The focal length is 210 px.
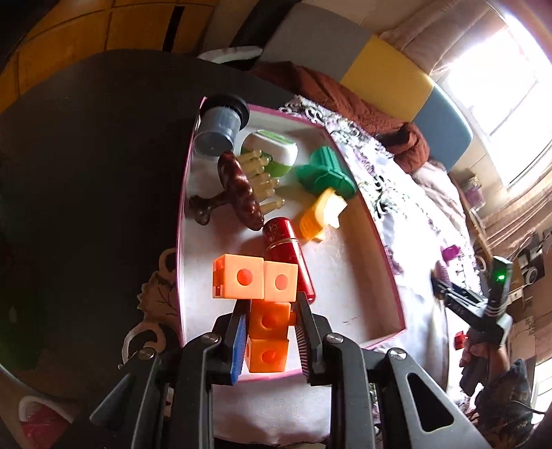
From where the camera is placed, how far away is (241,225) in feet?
0.587

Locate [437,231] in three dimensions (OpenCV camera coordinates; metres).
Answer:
(0.402, -0.023, 0.398)

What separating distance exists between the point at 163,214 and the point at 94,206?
7.0 cm

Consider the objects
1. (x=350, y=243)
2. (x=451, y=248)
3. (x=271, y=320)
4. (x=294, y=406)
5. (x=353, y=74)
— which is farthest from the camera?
(x=353, y=74)

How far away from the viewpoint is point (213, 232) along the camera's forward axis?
0.166 meters

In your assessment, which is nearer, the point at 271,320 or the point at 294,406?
the point at 271,320

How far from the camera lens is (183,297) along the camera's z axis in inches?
5.28

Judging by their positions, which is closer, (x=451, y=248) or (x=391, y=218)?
(x=391, y=218)

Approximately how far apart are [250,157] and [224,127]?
0.219ft

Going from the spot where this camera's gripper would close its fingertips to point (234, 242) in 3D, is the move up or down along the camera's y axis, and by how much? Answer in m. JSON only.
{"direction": "up", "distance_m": 0.034}

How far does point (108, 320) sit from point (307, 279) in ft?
0.491

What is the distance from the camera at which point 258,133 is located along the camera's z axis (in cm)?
17.8

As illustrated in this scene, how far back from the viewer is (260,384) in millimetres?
126

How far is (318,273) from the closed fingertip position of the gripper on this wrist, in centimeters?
7.2

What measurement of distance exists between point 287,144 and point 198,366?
18.4cm

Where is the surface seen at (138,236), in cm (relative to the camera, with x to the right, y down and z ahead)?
(-10.5, -0.4, 14.4)

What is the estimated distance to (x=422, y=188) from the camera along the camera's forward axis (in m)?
0.602

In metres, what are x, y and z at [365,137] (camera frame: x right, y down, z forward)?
(0.211, -0.232, 0.401)

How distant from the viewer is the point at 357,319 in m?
0.179

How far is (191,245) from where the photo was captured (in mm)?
154

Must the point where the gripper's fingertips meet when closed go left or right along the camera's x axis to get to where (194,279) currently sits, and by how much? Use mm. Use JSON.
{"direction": "left", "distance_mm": 55}

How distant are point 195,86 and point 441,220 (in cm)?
66.3

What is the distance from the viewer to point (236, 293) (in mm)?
91

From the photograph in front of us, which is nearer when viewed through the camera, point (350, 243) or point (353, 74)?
point (350, 243)

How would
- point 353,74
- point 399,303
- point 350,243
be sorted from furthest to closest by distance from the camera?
1. point 353,74
2. point 350,243
3. point 399,303

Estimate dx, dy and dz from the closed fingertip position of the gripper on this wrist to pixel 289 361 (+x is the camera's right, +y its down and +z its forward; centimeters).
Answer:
(1.4, 5.5, 0.9)

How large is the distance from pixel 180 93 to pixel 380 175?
387 millimetres
